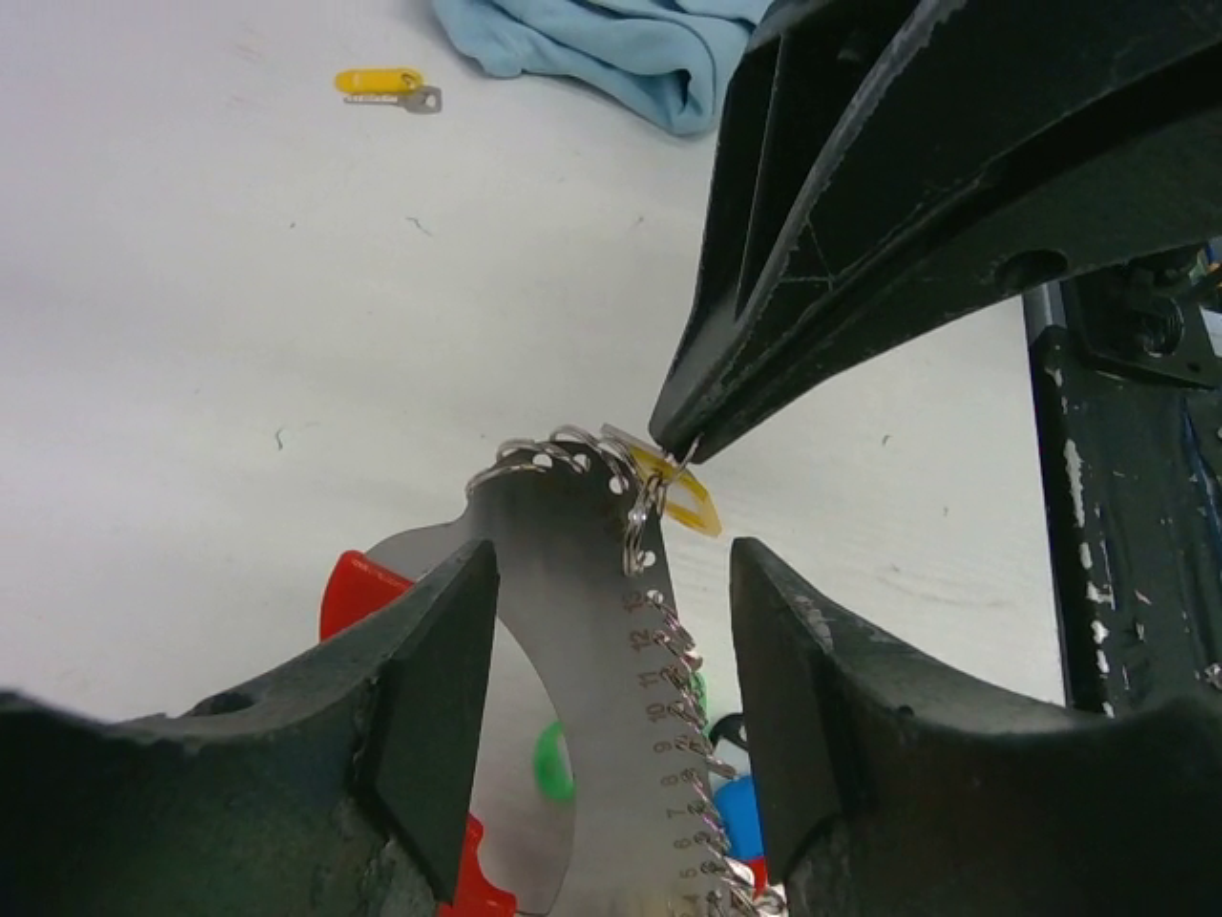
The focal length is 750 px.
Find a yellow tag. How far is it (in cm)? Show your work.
Pixel: (401, 81)
Edges: (335, 82), (422, 82)
Apparent size = 422 - 335 = 87 px
Actual size ≈ 4.9 cm
Depth = focal length · actual size / apparent size = 750 · 4.9 / 87 = 42.2 cm
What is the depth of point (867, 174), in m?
0.095
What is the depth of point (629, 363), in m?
0.328
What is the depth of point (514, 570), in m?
0.156
